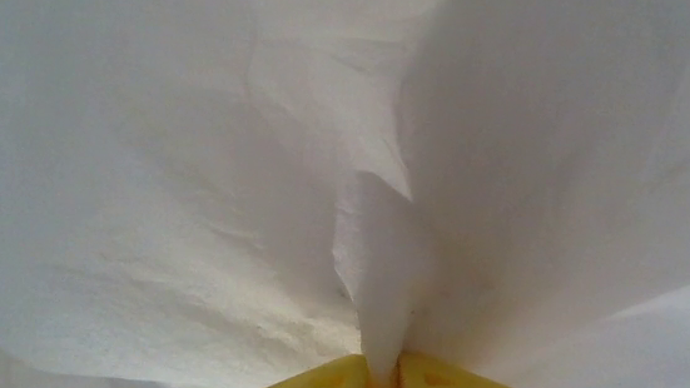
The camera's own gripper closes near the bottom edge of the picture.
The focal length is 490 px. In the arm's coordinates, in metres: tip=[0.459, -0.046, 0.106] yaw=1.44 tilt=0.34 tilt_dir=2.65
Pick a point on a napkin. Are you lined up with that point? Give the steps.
Napkin: at (200, 147)
Spot straight below the gripper: (384, 378)
Error right in the image ≈ -0.046 m
Error up in the image ≈ 0.042 m
Image right, in the arm's axes = (cos(yaw), sin(yaw)) = (cos(1.44), sin(1.44)) = (0.130, 0.991)
Image up, in the arm's axes = (-sin(yaw), cos(yaw)) = (-0.991, 0.130)
Move = error right × image right + error up × image up = -0.046 × (0.130, 0.991) + 0.042 × (-0.991, 0.130) = (-0.048, -0.040) m
New position = tip + move = (0.459, -0.046) + (-0.048, -0.040) = (0.411, -0.086) m
Distance to move = √((-0.048)² + (-0.040)²) = 0.062 m
Lined up (within 0.02 m)? 0.062 ≥ 0.02, so no
